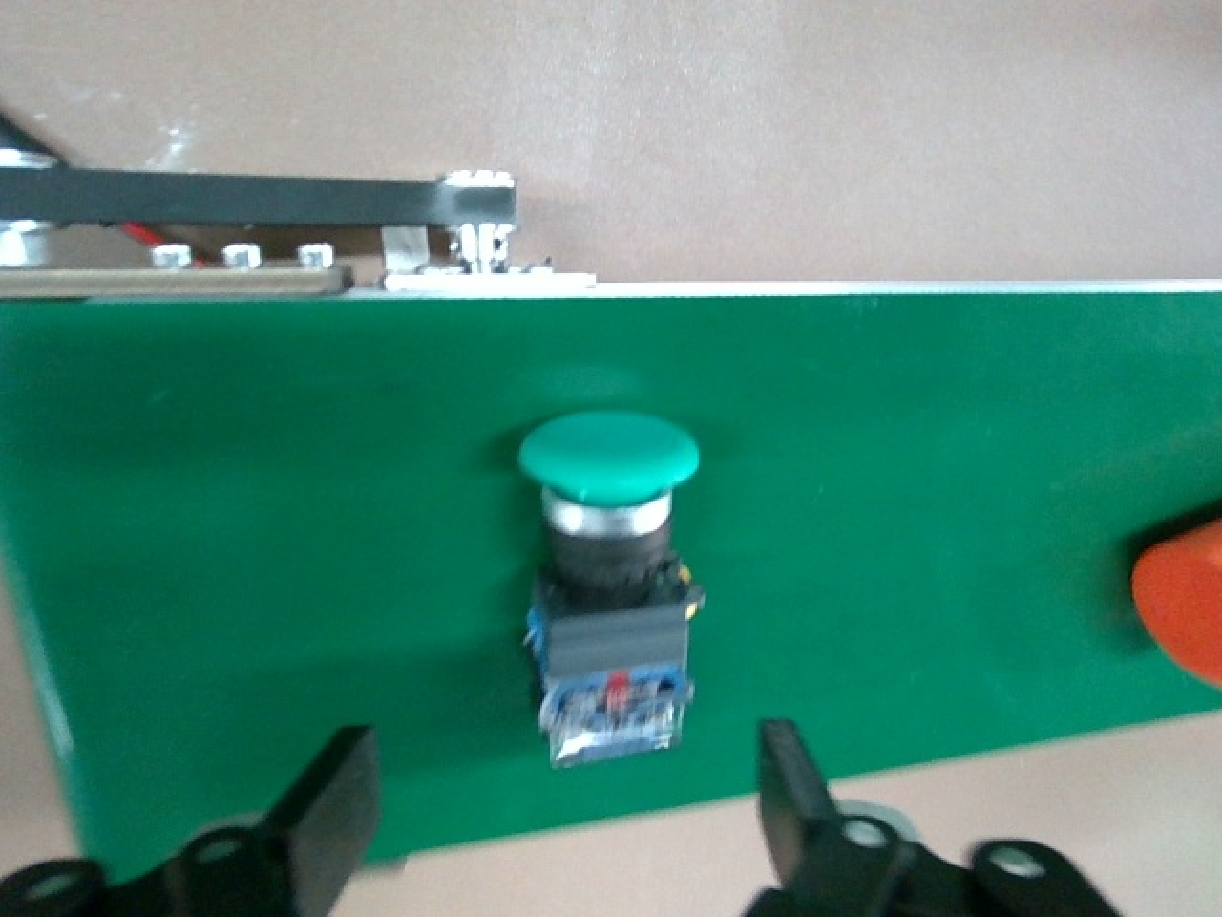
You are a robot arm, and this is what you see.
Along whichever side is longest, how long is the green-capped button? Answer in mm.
~41 mm

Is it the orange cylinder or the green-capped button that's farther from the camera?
the orange cylinder

